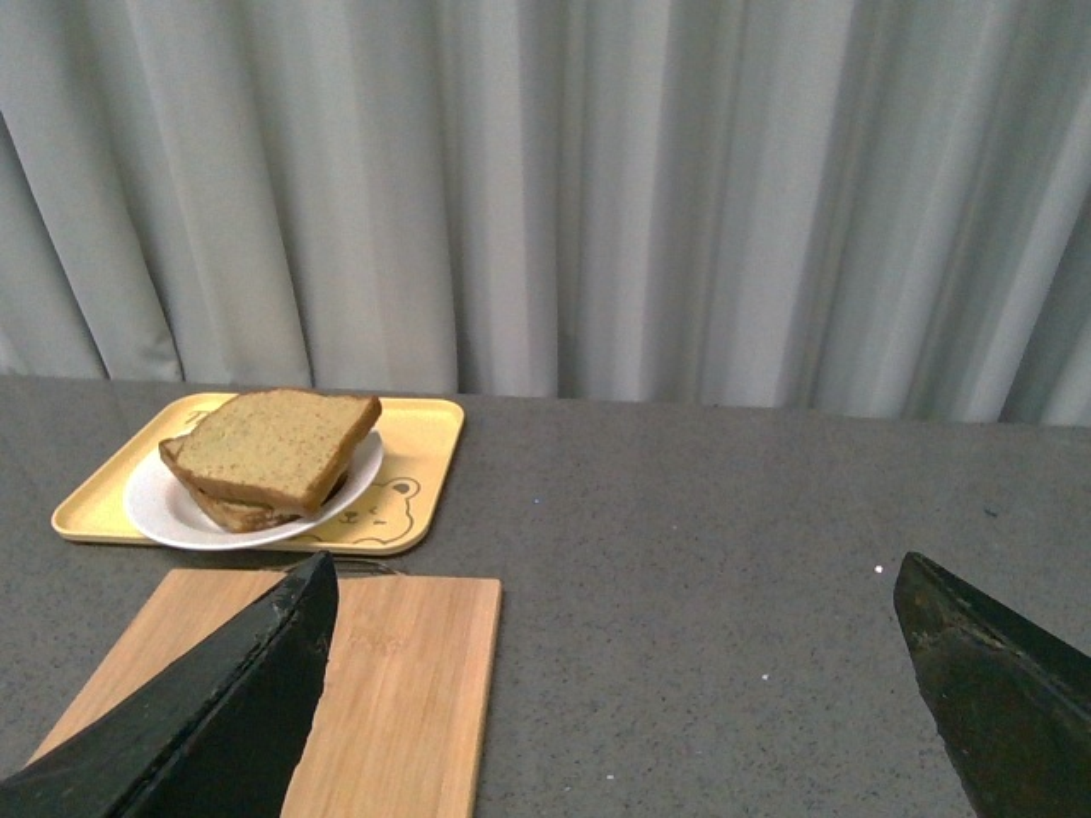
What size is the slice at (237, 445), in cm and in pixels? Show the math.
True size: about 14.1 cm
Opposite edges: (175, 438), (349, 458)
Apparent size = sqrt((349 - 175)^2 + (458 - 438)^2) = 175 px
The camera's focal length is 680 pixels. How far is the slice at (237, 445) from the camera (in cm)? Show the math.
Distance from the camera = focal length * true size / apparent size = 680 * 14.1 / 175 = 54.8 cm
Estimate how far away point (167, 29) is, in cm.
55.1
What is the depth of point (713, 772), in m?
0.366
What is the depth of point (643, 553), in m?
0.517
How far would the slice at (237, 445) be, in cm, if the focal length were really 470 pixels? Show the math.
Distance from the camera = focal length * true size / apparent size = 470 * 14.1 / 175 = 37.9 cm
